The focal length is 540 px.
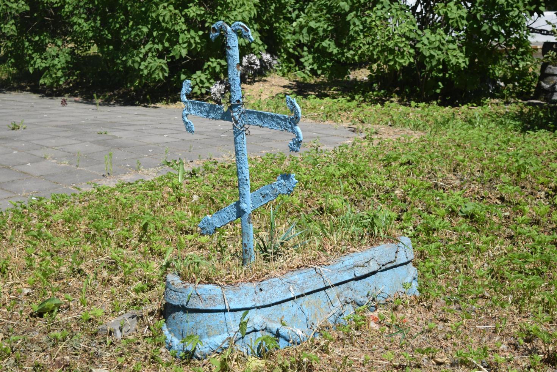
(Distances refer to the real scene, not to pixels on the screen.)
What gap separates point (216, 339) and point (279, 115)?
3.85 ft

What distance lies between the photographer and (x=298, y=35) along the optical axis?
1090 cm

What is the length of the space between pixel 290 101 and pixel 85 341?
65.5 inches

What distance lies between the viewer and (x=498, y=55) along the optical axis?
973 cm

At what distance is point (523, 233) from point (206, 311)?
8.70 feet

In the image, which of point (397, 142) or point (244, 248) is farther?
point (397, 142)

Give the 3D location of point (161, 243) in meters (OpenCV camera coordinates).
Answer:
(-0.84, 0.41, 3.89)

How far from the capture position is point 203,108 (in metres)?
3.12

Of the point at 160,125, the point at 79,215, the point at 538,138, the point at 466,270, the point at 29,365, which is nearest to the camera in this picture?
the point at 29,365

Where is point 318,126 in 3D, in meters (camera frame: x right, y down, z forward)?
(0.63, -0.94, 8.59)

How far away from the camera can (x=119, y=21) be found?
10875 millimetres

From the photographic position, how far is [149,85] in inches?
472

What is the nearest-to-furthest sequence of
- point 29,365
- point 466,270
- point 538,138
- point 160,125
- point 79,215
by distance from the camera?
point 29,365 → point 466,270 → point 79,215 → point 538,138 → point 160,125

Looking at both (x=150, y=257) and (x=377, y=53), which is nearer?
(x=150, y=257)

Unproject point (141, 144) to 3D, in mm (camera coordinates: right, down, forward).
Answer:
(-1788, -538, 7102)

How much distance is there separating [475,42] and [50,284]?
27.3 ft

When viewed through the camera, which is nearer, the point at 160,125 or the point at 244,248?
the point at 244,248

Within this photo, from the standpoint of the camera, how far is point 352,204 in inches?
190

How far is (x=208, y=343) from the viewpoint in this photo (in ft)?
8.99

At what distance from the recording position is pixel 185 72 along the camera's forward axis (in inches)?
422

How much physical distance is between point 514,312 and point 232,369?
171cm

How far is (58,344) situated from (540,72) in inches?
392

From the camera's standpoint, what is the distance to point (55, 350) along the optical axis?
2791 millimetres
